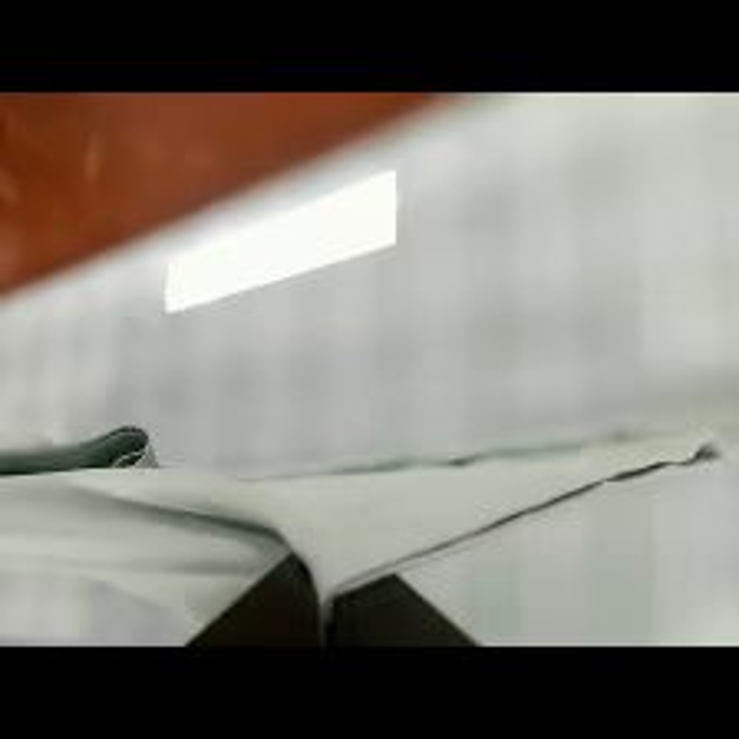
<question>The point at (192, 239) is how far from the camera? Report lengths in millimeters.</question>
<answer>691 millimeters</answer>
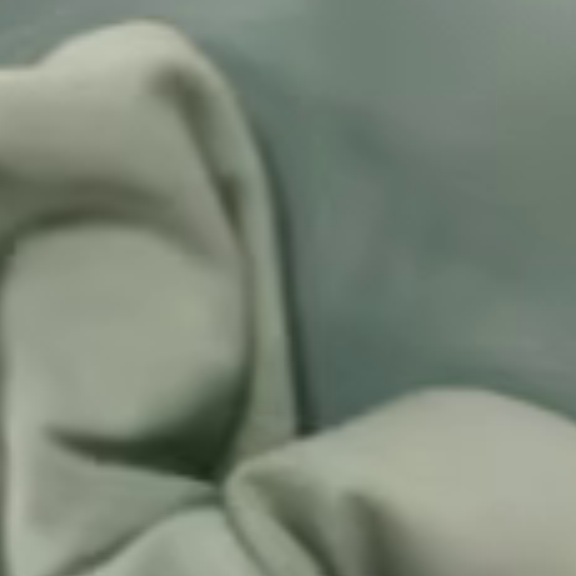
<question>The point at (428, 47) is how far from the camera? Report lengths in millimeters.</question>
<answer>161 millimeters</answer>
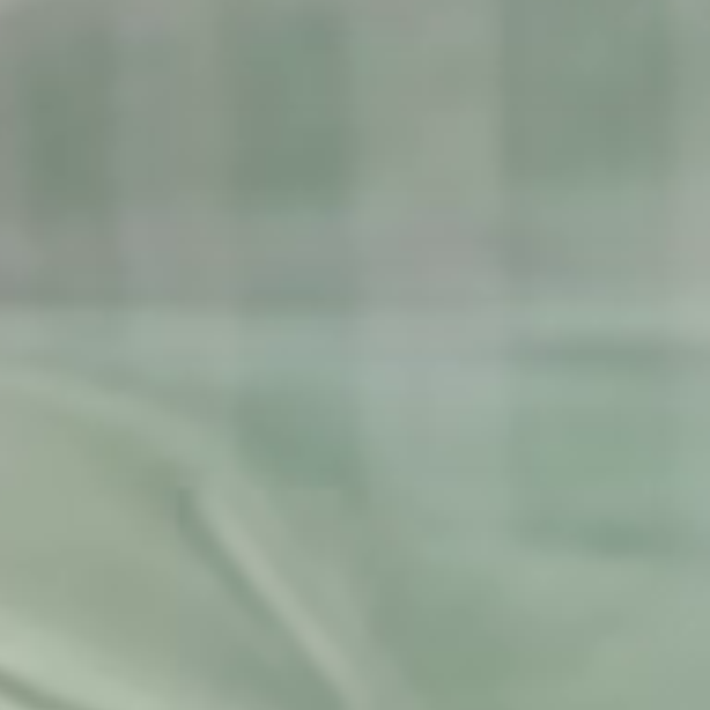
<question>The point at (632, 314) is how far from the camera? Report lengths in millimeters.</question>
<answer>281 millimeters</answer>
